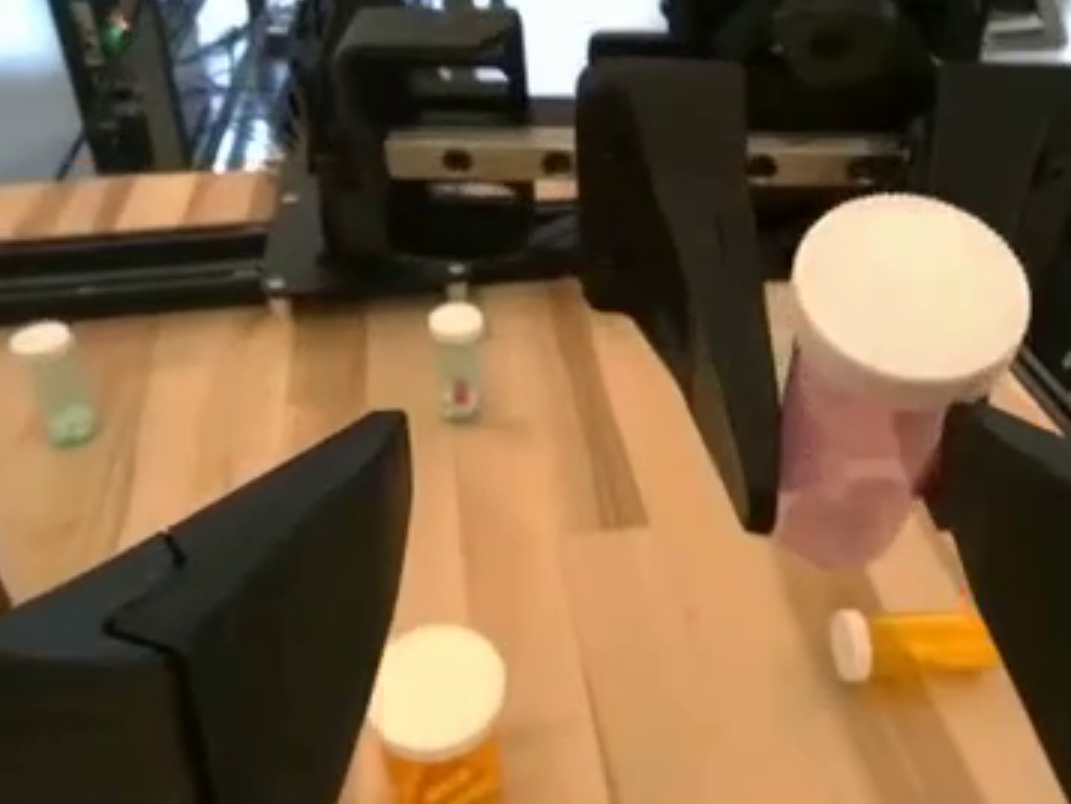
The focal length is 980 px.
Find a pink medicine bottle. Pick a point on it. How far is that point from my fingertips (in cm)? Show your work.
Where the fingertips would meet: pixel (676, 452), depth ≈ 11.0 cm
Pink medicine bottle: pixel (907, 274), depth ≈ 11.0 cm
Ahead = object depth − fingertip depth = 11.0 − 11.0 = 0.0 cm
Right of the fingertips ≈ 2.6 cm
Down from the fingertips ≈ -2.0 cm
Straight-line distance = √(ahead² + right² + down²) = √(0.0² + 2.6² + (-2.0)²) = 3.3 cm
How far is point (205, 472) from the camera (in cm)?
48.0
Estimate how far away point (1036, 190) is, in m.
0.175
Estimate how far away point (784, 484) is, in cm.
14.1
